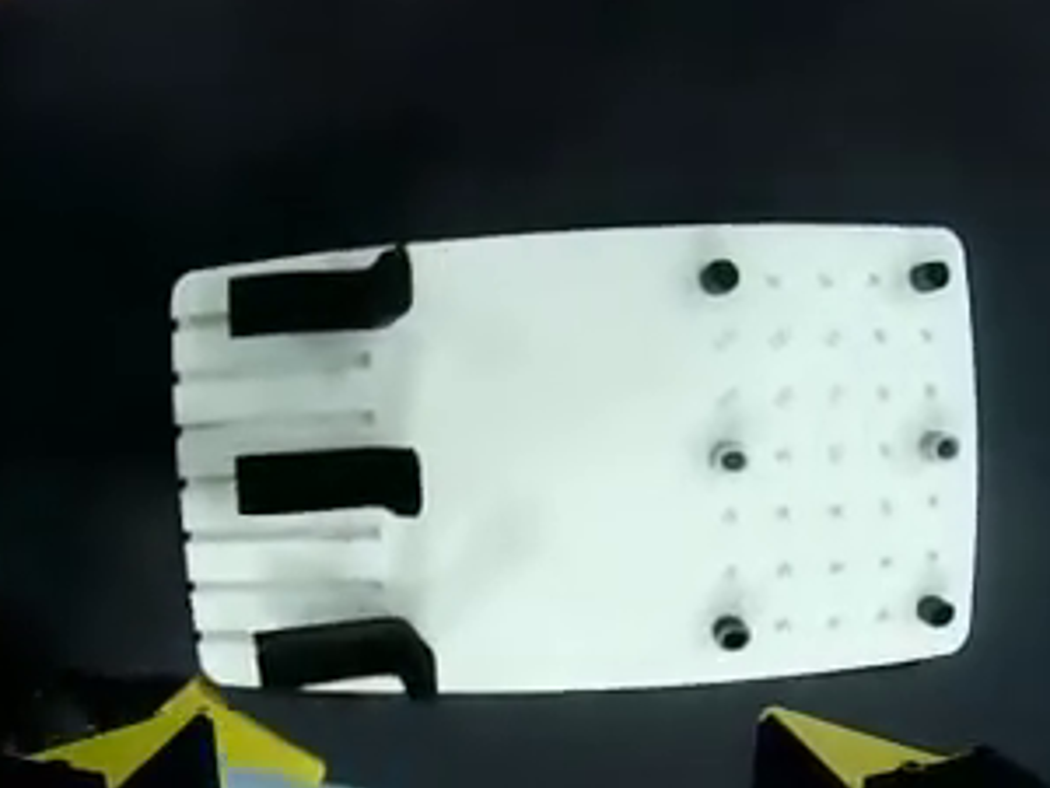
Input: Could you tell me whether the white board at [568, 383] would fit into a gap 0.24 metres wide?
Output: Yes
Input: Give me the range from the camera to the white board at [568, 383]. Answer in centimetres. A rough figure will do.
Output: 25 centimetres from the camera.
